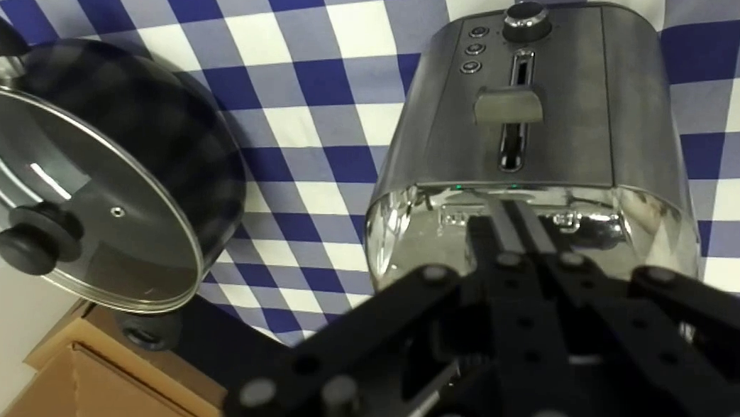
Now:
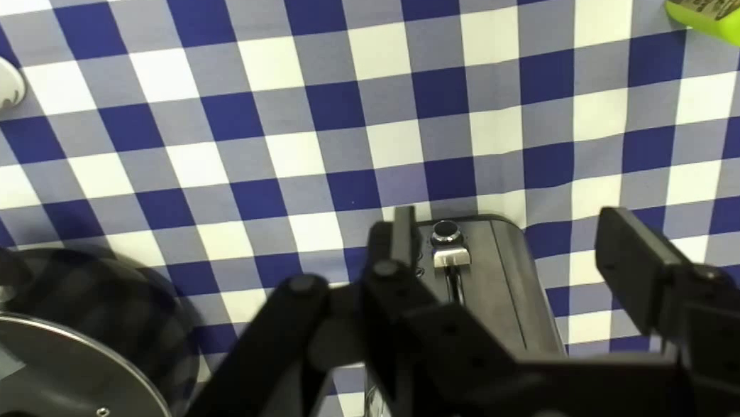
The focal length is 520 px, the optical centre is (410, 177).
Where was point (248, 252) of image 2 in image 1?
[286, 57]
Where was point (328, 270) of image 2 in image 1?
[379, 86]
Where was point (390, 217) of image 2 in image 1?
[457, 10]
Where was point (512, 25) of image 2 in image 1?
out of view
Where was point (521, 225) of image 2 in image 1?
[655, 24]
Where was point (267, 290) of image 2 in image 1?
[311, 109]
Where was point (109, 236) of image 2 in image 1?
[141, 31]
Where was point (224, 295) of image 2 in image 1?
[267, 111]
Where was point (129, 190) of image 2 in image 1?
out of view
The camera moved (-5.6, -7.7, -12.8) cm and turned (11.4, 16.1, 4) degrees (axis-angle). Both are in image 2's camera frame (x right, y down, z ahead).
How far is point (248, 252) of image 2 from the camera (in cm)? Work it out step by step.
In image 1: (286, 57)
Lens distortion: small
Corrected for the turn = (286, 57) rotated by (-11.4, -16.1, -4) degrees = (116, 171)
Shift in x = 116 - 248 = -132 px
Pixels from centre = 116 - 410 = -294 px
Depth = (focal length × move right - pixels from centre × move ahead) / shift = (520 × (-5.6) - (-294) × (-12.8)) / (-132) = (-2912 - 3763.2) / (-132) = -6675.2 / (-132) = 50.6 cm
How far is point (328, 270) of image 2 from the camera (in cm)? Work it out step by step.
In image 1: (379, 86)
Lens distortion: small
Corrected for the turn = (379, 86) rotated by (-11.4, -16.1, -4) degrees = (224, 197)
Shift in x = 224 - 328 = -104 px
Pixels from centre = 224 - 410 = -186 px
Depth = (focal length × move right - pixels from centre × move ahead) / shift = (520 × (-5.6) - (-186) × (-12.8)) / (-104) = (-2912 - 2380.8) / (-104) = -5292.8 / (-104) = 50.9 cm
